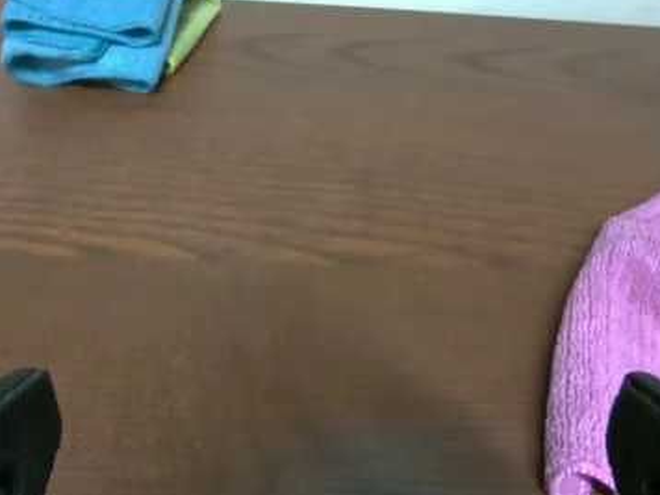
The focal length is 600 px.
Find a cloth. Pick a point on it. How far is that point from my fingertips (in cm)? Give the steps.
Where the fingertips would meet: pixel (322, 404), depth: about 9.5 cm
Cloth: pixel (91, 15), depth: about 43.4 cm
Forward = object depth - fingertip depth = 43.4 - 9.5 = 33.9 cm
Right of the fingertips: about -17.0 cm
Down from the fingertips: about -16.0 cm
Total distance = sqrt(forward^2 + right^2 + down^2) = sqrt(33.9^2 + (-17.0)^2 + (-16.0)^2) = 41.2 cm
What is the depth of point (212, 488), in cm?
23.4
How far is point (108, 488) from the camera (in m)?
0.23
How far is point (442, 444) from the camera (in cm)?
25.4
